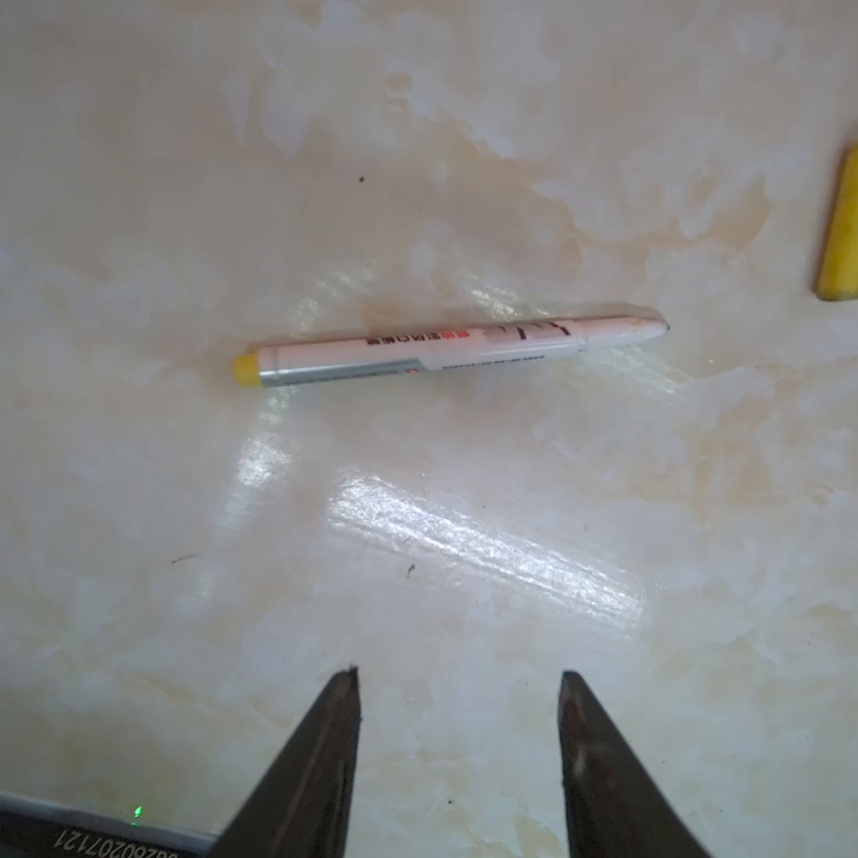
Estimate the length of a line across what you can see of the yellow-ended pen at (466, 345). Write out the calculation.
Real span ≈ 13.3 cm
Edges: (233, 369), (668, 325)
Span in the image = √((668 - 233)² + (369 - 325)²) = 437 px
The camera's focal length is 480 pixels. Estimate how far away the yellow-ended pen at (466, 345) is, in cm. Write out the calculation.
Distance from the camera = focal length · real span / span in the image = 480 · 13.3 / 437 = 14.6 cm
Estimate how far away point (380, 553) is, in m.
0.166
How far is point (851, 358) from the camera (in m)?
0.160
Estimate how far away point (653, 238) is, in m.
0.146
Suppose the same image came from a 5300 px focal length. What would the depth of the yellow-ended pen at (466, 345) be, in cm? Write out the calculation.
Distance from the camera = focal length · real span / span in the image = 5300 · 13.3 / 437 = 161.3 cm
